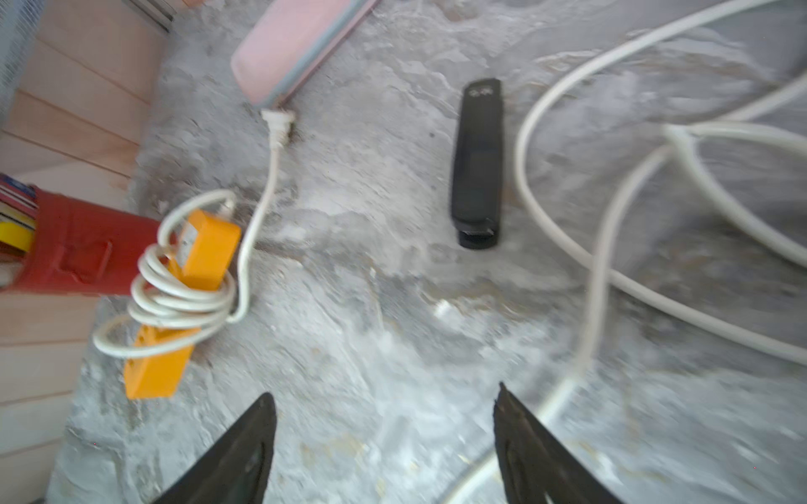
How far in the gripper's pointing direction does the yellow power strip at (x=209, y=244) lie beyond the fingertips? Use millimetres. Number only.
161
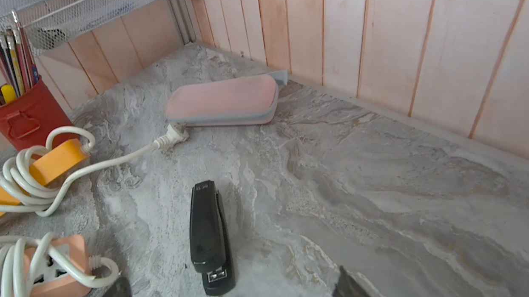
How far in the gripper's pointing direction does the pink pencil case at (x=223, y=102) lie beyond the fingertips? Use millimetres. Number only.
327
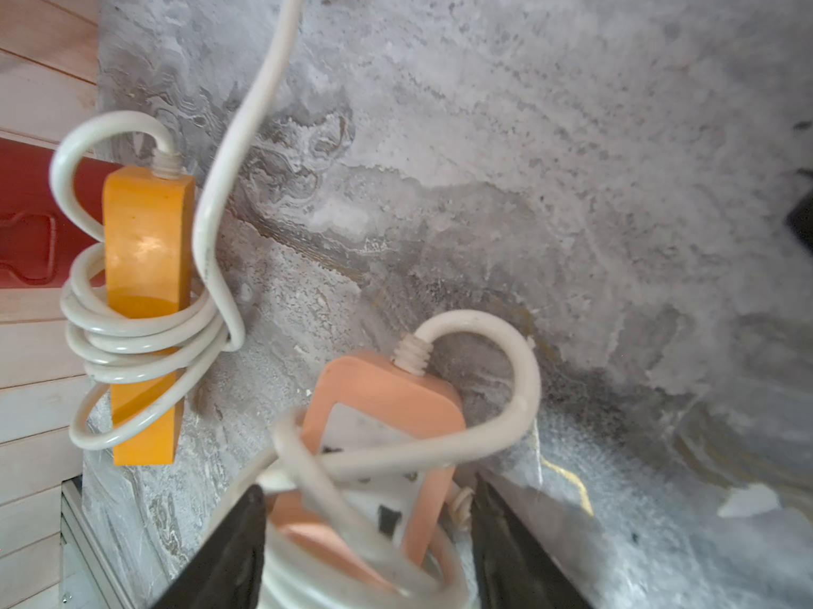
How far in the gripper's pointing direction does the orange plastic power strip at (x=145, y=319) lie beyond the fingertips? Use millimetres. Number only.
83
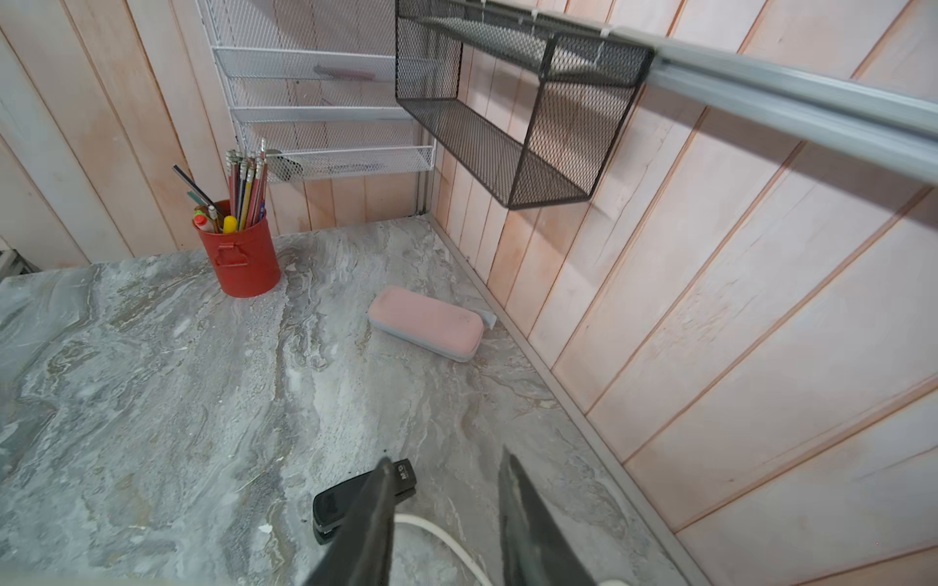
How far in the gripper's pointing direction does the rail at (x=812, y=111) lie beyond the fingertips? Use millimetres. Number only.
168
